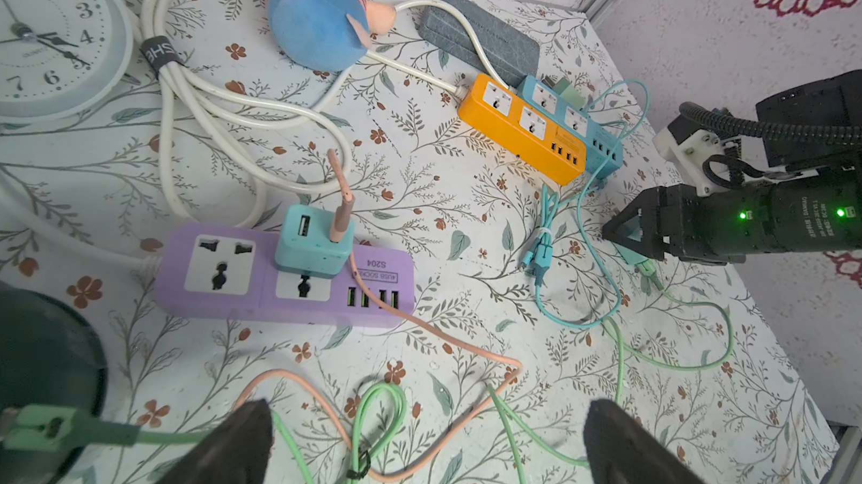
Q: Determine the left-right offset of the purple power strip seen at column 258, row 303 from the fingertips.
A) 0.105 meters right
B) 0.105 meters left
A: B) 0.105 meters left
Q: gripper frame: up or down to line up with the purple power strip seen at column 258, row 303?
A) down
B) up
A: A) down
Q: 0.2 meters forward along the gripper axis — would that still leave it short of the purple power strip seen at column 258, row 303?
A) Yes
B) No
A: B) No
